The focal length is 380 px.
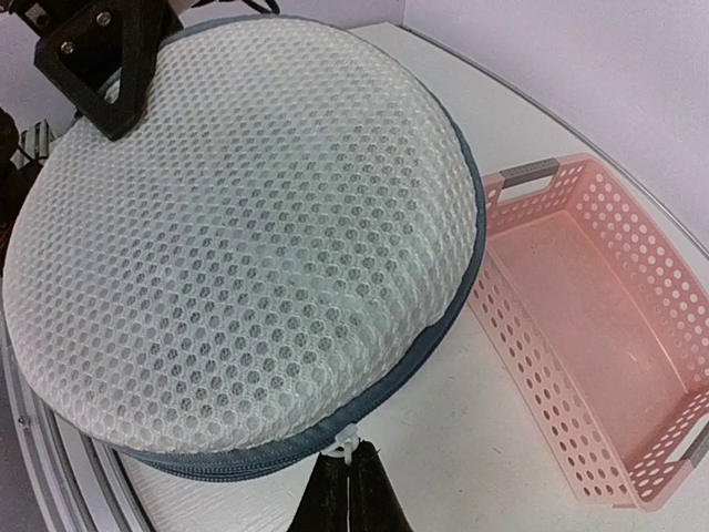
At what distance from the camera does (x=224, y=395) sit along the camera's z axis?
80 millimetres

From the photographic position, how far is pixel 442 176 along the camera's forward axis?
0.352ft

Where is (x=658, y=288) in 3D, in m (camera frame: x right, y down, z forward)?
(0.321, 0.023, 0.301)

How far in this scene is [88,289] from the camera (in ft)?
0.305

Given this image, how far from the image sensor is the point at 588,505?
0.228m

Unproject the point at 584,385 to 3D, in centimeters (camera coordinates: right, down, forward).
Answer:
(21.4, 10.7, 28.7)

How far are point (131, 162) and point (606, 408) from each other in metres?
0.385

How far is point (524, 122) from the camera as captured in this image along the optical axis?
0.506m

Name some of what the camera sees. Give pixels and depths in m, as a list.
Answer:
- round lid [244,222]: 0.101 m

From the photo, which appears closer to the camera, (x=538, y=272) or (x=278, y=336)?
(x=278, y=336)

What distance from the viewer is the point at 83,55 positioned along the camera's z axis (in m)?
0.123

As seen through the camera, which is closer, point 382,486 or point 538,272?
point 382,486

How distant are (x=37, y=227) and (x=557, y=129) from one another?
0.628 metres

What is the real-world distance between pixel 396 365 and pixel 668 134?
0.603 meters

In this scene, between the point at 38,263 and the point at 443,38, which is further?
the point at 443,38

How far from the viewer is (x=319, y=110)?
0.119 m

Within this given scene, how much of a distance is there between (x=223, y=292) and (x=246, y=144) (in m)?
0.050

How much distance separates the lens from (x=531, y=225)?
15.23 inches
